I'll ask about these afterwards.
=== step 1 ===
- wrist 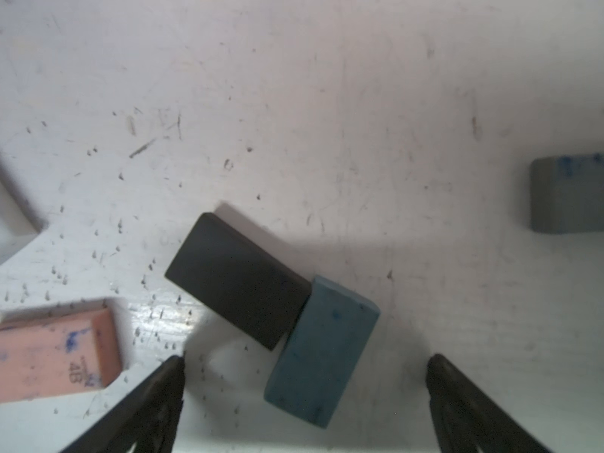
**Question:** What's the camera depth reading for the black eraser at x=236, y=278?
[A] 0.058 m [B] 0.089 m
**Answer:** [B] 0.089 m

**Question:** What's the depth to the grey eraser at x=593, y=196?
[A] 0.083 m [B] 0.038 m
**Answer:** [A] 0.083 m

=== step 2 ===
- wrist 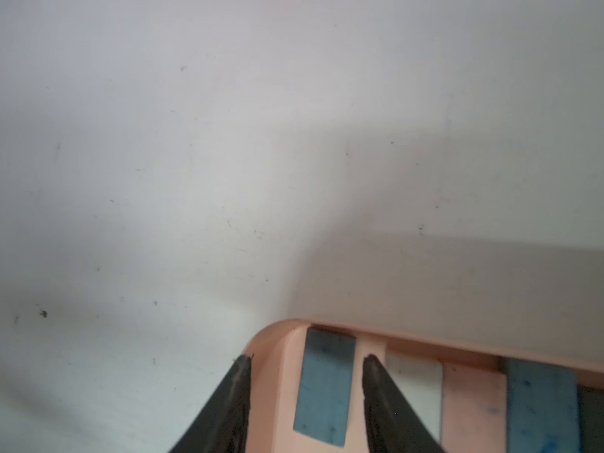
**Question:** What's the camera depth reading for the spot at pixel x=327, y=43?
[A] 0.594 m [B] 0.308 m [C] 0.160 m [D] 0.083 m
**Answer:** [C] 0.160 m

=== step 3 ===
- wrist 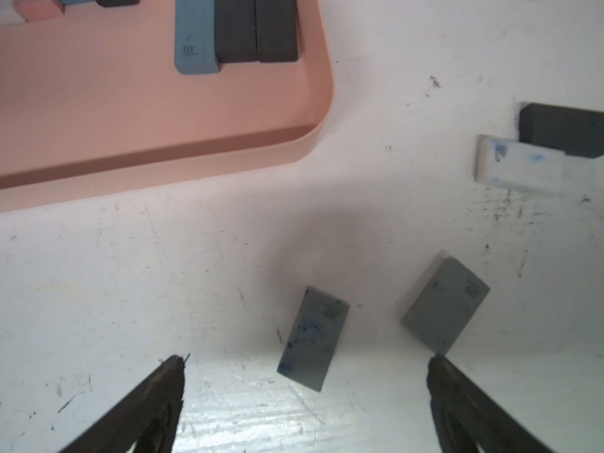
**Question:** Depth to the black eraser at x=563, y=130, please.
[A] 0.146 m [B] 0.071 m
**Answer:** [A] 0.146 m

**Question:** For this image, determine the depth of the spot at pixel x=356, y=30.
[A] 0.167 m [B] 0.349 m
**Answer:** [A] 0.167 m

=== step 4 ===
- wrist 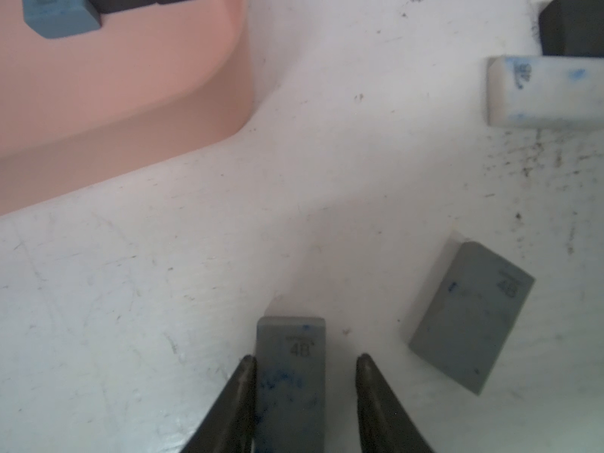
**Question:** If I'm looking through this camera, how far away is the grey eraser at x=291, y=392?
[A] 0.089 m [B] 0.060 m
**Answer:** [A] 0.089 m

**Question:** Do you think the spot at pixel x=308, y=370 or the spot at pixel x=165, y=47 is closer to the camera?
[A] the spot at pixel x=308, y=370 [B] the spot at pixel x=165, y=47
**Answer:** [A] the spot at pixel x=308, y=370

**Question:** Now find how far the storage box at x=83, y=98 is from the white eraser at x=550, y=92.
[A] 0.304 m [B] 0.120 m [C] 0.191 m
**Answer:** [C] 0.191 m

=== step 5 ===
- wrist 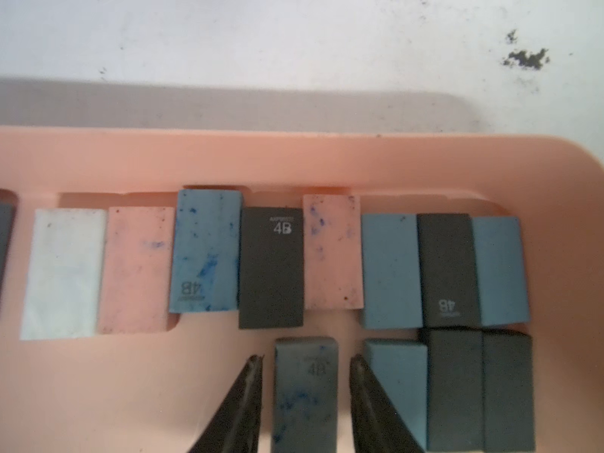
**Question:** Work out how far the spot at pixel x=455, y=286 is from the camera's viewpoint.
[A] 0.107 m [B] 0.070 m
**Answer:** [A] 0.107 m

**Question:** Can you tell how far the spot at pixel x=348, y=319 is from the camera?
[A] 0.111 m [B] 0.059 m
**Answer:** [A] 0.111 m

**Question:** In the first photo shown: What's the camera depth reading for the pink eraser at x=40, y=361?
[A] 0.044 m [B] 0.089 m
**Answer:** [B] 0.089 m

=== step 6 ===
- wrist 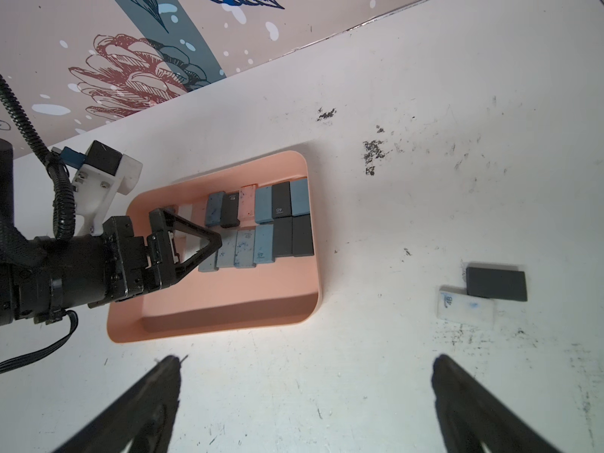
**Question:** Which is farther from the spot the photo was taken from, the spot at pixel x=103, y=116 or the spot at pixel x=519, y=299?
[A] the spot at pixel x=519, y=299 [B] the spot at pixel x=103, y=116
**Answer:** [B] the spot at pixel x=103, y=116

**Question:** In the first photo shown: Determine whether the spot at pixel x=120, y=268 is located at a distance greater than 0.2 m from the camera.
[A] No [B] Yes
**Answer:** [A] No

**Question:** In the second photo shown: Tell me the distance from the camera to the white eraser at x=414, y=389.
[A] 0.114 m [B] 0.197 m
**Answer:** [A] 0.114 m

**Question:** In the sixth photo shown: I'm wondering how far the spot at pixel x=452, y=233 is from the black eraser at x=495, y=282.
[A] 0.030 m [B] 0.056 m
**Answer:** [B] 0.056 m

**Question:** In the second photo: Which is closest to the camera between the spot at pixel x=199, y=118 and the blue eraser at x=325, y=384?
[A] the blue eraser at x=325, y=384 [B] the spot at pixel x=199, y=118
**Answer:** [A] the blue eraser at x=325, y=384

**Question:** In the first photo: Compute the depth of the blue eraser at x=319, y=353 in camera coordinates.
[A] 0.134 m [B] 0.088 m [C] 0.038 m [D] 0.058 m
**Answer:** [B] 0.088 m

